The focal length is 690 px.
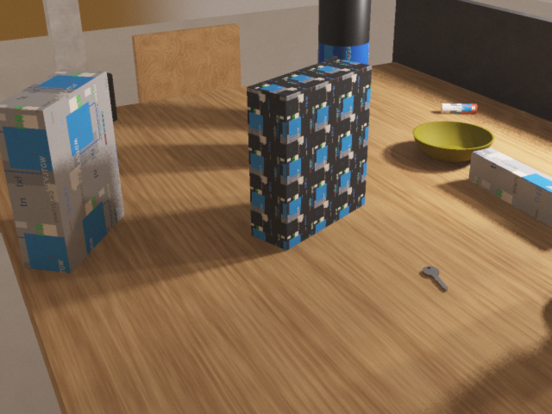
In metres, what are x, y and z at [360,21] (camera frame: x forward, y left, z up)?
(1.145, -0.139, 0.307)

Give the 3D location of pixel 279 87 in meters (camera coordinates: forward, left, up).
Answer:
(0.806, -0.004, 0.139)

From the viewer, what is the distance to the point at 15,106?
2.442ft

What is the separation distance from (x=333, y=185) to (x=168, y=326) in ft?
0.977

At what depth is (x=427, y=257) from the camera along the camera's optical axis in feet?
2.777

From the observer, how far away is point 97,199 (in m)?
0.871

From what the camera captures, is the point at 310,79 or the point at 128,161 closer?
the point at 310,79

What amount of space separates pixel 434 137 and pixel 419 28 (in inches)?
18.69

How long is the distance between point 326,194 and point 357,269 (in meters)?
0.119

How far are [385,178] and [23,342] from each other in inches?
49.37

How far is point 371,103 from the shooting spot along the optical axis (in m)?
1.374

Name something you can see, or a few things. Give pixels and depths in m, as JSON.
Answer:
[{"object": "bowl", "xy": [452, 139], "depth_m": 1.167}, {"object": "key", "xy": [434, 274], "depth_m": 0.805}, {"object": "battery", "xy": [459, 109], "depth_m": 1.305}, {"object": "box", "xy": [307, 149], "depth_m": 0.834}]

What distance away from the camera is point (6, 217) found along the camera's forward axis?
0.954m

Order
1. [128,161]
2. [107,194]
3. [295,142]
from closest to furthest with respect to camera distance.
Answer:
[295,142] → [107,194] → [128,161]

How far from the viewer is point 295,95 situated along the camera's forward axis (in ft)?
2.580

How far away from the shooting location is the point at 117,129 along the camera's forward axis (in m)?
1.260

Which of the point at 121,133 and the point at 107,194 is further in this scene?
the point at 121,133

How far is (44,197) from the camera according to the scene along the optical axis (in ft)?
2.562
